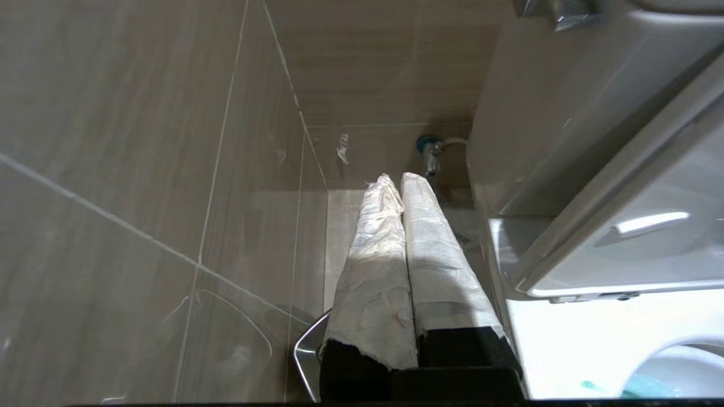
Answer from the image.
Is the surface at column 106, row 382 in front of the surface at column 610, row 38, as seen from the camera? yes
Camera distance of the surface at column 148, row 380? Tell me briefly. About 21.1 centimeters from the camera.
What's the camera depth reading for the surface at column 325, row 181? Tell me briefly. Its depth is about 93.5 centimeters.
